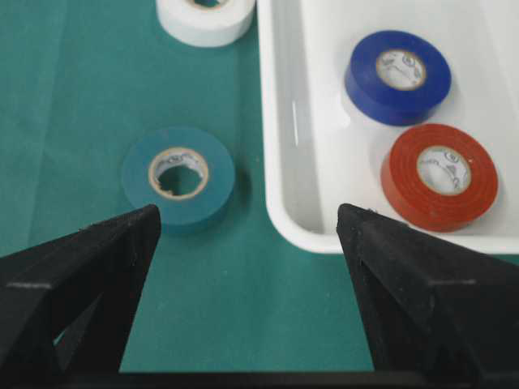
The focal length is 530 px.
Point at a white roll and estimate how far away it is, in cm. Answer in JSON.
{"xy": [207, 14], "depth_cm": 38.8}
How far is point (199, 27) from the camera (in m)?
0.385
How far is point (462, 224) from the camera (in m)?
0.333
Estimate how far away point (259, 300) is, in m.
0.316
